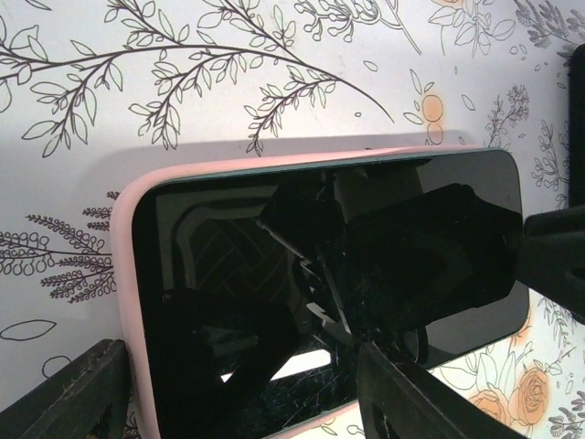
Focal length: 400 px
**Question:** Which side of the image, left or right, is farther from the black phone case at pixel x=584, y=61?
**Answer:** Left.

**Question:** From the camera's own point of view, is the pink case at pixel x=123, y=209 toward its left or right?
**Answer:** Left.

